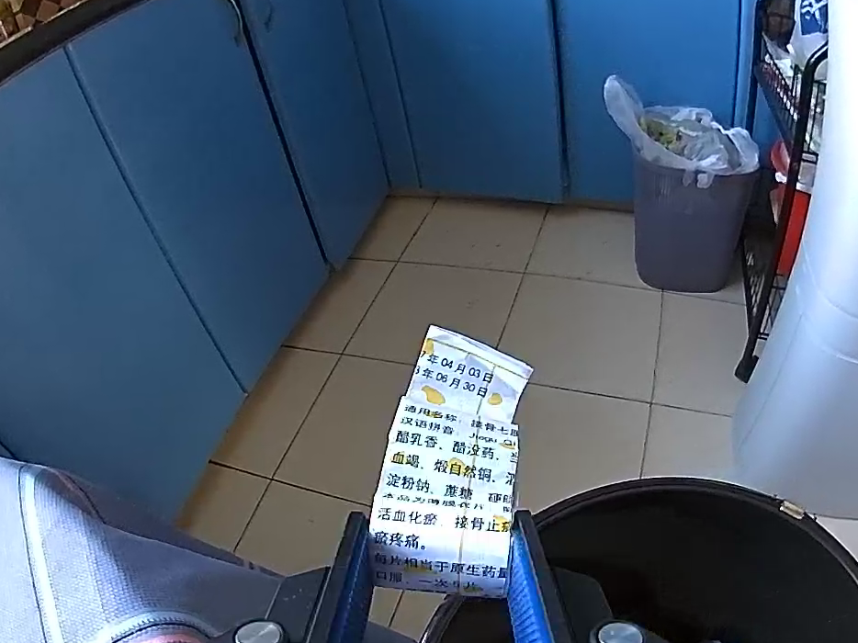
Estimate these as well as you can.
- To slide the black round bin located at (x=698, y=560) away from the centre of the photo, which side of it should you push on, right or left?
Options: left | right
- left
- Could a hand that only just wraps around the white printed paper packet located at (x=448, y=481) manage to wrap around the grey basket-weave waste bin located at (x=688, y=229)?
Options: yes | no
- no
- If the arm's fingers were set just wide enough for the grey basket-weave waste bin located at (x=688, y=229), would they be too narrow for the white printed paper packet located at (x=448, y=481)?
Options: no | yes
- no
